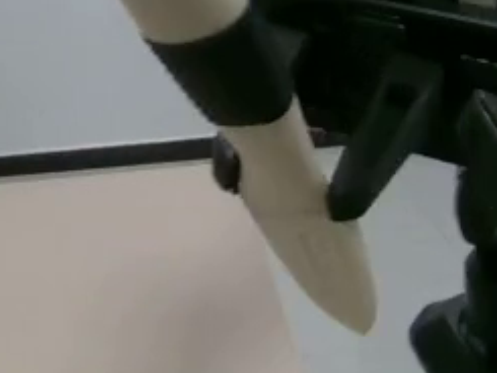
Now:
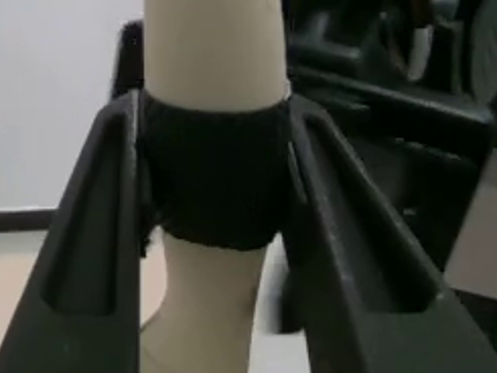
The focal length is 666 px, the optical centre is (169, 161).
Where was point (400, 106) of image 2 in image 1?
moved
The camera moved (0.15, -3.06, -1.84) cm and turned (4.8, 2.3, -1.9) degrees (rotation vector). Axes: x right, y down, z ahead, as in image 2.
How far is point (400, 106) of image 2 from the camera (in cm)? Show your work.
Same point in image 1: it moved, so can't triangulate
Depth by eye ~ 20.4 cm
